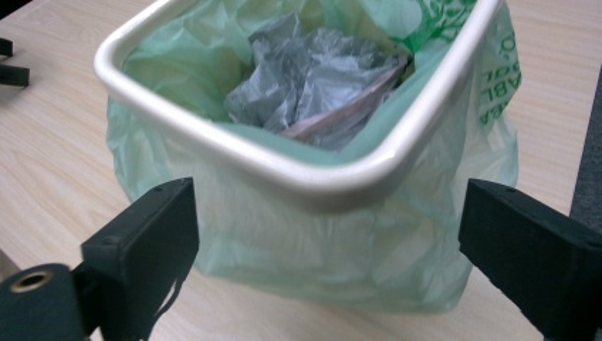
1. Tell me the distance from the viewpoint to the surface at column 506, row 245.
7.7 centimetres.
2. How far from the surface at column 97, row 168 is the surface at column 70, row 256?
8.8 centimetres.
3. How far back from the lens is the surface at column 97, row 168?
30.2 centimetres.
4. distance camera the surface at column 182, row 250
8.4 centimetres.
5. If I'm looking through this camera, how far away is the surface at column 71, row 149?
32.1 centimetres.
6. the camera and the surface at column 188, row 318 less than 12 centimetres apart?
No.
